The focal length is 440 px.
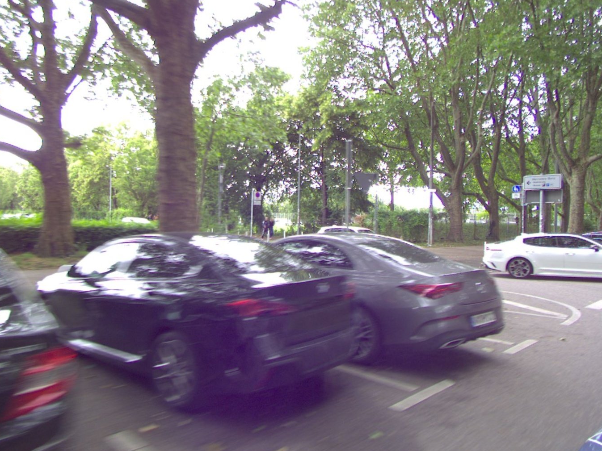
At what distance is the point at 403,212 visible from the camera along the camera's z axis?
30693 mm

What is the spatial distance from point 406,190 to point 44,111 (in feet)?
114

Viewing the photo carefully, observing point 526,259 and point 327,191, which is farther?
point 327,191

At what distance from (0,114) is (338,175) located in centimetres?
2816

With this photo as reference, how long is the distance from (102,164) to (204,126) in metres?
45.6

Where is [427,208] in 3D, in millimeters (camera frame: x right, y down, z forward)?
(8659, -1160, 32177)

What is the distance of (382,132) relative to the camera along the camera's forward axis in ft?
122

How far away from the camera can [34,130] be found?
12.3 m

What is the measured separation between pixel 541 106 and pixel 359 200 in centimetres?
2796

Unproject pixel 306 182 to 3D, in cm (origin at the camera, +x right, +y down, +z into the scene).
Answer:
(37, -326, 3536)

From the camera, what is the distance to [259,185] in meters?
38.8

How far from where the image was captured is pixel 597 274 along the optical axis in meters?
15.2

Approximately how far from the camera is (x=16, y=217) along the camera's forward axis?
566 inches

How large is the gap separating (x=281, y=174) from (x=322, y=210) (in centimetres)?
521

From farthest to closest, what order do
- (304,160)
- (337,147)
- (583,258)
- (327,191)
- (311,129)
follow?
(327,191) → (304,160) → (337,147) → (311,129) → (583,258)

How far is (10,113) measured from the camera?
42.7 feet

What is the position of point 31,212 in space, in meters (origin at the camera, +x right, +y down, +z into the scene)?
(-9.30, -0.43, 14.29)

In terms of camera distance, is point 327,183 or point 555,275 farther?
point 327,183

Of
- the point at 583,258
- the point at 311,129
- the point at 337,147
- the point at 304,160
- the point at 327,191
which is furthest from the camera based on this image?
the point at 327,191

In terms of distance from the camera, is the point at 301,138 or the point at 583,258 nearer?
the point at 583,258

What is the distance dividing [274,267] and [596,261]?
1325 cm

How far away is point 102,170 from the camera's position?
198 ft

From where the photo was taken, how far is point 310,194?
3837cm
